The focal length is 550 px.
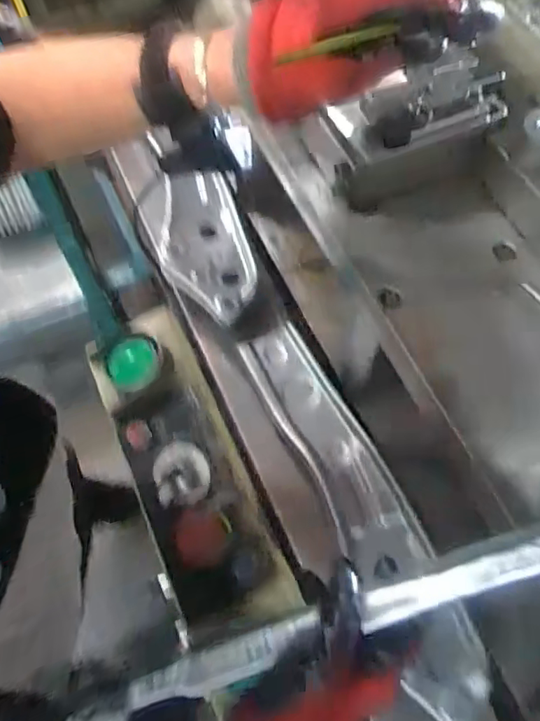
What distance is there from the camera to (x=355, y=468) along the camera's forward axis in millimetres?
587

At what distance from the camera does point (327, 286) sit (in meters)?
0.690

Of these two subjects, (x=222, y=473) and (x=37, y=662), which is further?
(x=222, y=473)

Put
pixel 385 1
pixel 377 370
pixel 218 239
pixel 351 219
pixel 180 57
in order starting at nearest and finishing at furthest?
pixel 385 1, pixel 180 57, pixel 351 219, pixel 377 370, pixel 218 239

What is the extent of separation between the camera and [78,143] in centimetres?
41.6

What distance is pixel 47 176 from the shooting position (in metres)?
1.270

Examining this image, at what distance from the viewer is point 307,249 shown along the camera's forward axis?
70.6cm

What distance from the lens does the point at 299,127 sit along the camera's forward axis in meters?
0.538

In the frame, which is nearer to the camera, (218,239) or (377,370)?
(377,370)

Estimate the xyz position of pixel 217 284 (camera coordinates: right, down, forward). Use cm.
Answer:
(-6.3, -9.2, 66.7)

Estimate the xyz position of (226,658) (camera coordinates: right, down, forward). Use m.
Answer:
(-0.029, 0.199, 0.371)

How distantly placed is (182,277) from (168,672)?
1.477 feet

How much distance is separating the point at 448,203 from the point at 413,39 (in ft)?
0.782

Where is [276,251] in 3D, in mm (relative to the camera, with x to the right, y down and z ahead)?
(9, -140, 714)

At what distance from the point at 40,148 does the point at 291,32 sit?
0.678ft

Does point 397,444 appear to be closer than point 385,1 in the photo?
No

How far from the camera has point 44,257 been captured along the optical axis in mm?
1343

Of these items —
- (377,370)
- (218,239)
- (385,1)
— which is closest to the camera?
(385,1)

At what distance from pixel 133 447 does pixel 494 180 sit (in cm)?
49.3

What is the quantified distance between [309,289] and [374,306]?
0.211 metres

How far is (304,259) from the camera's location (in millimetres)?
704

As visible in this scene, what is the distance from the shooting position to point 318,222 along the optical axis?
55.7cm

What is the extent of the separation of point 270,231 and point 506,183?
0.303 meters
